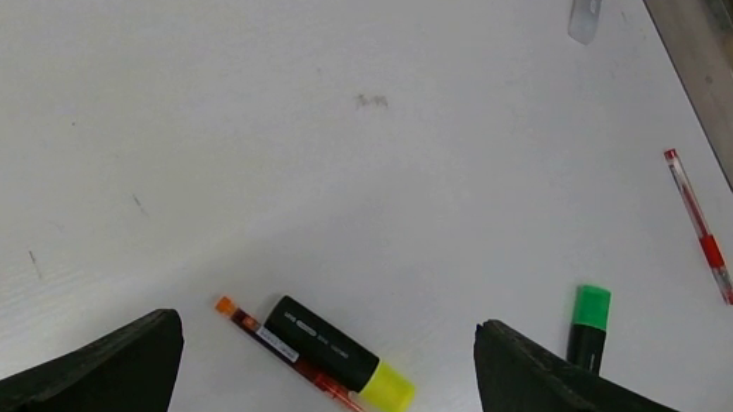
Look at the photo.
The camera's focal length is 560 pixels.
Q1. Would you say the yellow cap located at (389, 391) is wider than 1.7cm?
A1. Yes

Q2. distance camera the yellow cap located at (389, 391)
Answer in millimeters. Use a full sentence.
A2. The camera sees the yellow cap located at (389, 391) at a depth of 349mm.

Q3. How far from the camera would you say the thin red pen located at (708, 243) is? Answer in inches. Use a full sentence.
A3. Looking through the camera, the thin red pen located at (708, 243) is about 19.4in away.

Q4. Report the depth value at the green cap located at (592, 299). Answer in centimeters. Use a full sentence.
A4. From the viewpoint of this photo, the green cap located at (592, 299) is 42.3cm away.

